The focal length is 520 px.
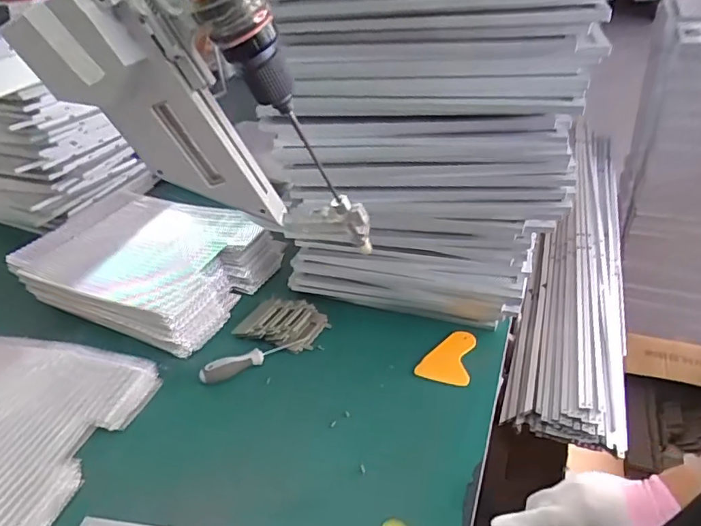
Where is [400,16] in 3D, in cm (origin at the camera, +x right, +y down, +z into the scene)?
(4.9, -24.2, 51.1)

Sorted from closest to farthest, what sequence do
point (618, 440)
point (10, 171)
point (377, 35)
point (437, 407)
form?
point (377, 35)
point (437, 407)
point (618, 440)
point (10, 171)

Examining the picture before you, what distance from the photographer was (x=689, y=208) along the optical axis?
135.9 cm

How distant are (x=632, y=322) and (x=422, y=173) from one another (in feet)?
4.467

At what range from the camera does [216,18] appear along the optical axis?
269 mm

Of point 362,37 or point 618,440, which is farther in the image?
point 618,440

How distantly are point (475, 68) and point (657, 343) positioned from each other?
0.929m

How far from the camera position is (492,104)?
54.5 centimetres

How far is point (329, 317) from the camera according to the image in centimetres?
80.9

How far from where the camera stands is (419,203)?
0.652 m

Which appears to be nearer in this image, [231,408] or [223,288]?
[231,408]

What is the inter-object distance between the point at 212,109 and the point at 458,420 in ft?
1.603

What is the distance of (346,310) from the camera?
0.822m

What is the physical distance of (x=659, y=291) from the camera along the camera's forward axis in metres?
1.566

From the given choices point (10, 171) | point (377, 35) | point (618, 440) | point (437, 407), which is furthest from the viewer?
point (10, 171)

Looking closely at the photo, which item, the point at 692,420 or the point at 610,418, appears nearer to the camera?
the point at 610,418

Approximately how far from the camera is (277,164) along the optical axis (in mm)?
646

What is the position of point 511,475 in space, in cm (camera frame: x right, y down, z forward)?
(33.1, 43.8, 107.6)

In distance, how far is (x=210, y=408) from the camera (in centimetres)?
67.2

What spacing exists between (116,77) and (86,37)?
0.076ft

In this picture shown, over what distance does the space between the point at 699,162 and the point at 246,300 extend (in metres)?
1.146

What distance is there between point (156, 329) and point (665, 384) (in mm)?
1039

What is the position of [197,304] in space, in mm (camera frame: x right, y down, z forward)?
(-223, 60, 758)
